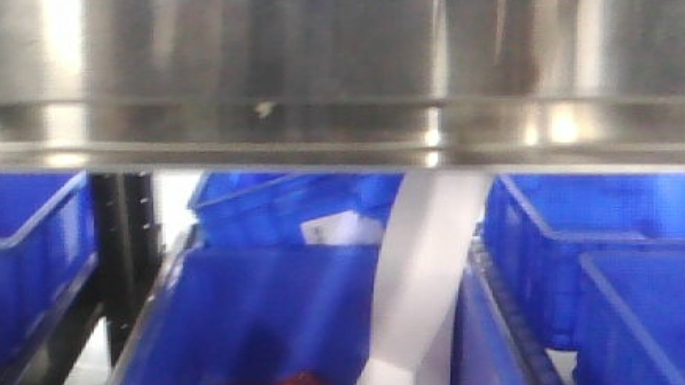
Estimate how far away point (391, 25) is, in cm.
32.1
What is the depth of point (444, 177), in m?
0.920
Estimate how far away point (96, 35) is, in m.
0.326
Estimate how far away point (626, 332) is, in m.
0.816
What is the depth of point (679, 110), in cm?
35.8
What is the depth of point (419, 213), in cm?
91.6
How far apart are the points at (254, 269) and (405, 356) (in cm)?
21.2
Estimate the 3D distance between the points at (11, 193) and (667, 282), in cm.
110.7
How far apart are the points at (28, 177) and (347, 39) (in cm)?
122.3
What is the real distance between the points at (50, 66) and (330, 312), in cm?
68.2
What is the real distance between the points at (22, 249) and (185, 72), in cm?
74.8
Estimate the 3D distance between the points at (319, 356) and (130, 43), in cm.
72.6
